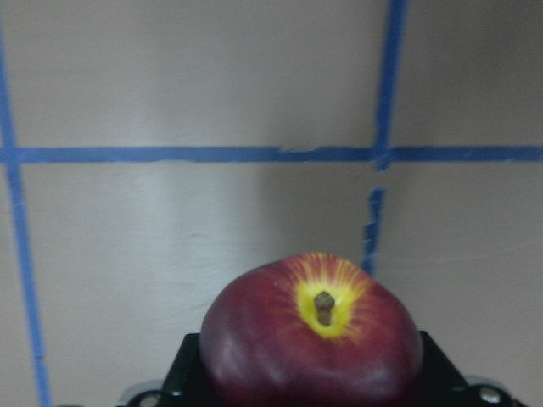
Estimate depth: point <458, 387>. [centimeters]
Point <458, 387> sits about 11.1cm away.
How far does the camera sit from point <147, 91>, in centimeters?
I'd say 24.5cm.
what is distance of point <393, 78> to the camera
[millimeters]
Roughly 241mm.
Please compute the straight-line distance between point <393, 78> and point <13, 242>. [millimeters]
Roughly 278mm in a straight line.
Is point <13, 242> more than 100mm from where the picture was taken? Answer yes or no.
yes
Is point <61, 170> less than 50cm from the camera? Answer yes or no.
yes
